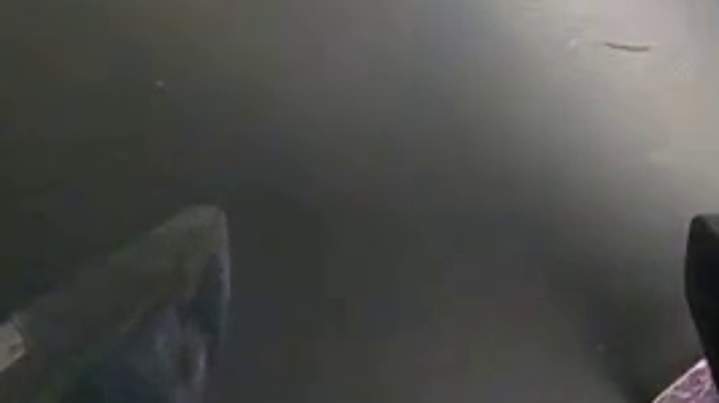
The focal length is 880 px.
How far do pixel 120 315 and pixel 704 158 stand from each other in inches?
6.95

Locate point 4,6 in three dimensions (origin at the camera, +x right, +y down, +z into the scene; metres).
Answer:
(-0.098, -0.054, 0.239)

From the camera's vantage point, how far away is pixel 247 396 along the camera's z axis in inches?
9.37

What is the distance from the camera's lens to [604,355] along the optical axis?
22.5 centimetres

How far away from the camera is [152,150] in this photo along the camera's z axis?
237 mm

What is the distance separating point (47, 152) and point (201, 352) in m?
0.15

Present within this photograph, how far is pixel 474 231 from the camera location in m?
0.23

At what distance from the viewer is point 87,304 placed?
0.266 feet

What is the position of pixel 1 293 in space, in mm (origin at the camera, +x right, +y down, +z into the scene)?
(-97, 24, 245)

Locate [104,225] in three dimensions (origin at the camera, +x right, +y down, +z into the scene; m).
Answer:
(-0.068, 0.006, 0.240)

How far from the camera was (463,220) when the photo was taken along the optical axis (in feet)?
0.75

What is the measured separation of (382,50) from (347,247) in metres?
0.05

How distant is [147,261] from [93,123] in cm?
15.7

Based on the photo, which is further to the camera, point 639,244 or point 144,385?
point 639,244

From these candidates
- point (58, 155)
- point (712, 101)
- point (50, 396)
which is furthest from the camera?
point (58, 155)

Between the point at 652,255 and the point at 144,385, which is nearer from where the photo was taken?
the point at 144,385

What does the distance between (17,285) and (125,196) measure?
0.128 ft

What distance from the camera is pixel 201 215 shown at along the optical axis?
0.776 feet

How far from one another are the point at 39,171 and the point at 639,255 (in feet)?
0.52

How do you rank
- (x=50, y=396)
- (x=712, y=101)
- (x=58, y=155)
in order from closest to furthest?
(x=50, y=396)
(x=712, y=101)
(x=58, y=155)

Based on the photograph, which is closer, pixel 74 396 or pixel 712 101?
pixel 74 396

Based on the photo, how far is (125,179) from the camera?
0.24 meters

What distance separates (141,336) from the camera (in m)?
0.08
